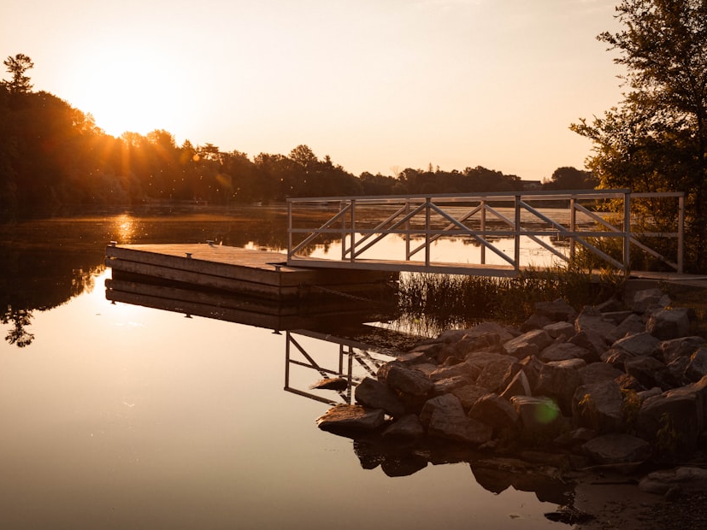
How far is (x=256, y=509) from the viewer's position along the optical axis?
5.25m

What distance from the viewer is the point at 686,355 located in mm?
7169

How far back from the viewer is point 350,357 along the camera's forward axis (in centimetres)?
1007

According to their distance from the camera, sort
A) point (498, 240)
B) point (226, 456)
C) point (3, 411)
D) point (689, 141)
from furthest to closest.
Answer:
point (498, 240) > point (689, 141) > point (3, 411) > point (226, 456)

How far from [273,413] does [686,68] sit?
9.01m

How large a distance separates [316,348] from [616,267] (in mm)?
4598

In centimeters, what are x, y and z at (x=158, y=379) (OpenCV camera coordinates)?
(-238, 141, 892)

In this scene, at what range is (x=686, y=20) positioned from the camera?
12.0 m

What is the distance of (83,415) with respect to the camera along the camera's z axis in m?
7.41

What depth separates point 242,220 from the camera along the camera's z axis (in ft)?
171

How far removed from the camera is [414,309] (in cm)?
1456

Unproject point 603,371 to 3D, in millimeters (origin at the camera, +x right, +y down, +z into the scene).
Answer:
(2432, 1034, 7187)

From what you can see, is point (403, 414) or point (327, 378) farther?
point (327, 378)

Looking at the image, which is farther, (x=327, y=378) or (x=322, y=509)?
(x=327, y=378)

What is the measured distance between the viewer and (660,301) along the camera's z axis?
8.91 meters

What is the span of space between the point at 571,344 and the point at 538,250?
59.4 ft

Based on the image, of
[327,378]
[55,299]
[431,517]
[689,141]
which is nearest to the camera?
[431,517]

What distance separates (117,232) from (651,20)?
28504 mm

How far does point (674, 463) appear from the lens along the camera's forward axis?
589 centimetres

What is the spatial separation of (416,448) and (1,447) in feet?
12.1

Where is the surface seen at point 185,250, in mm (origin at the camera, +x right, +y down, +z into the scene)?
(-4193, -353, 18230)

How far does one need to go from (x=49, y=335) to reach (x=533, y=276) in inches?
301

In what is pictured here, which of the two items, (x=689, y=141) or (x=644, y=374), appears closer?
(x=644, y=374)
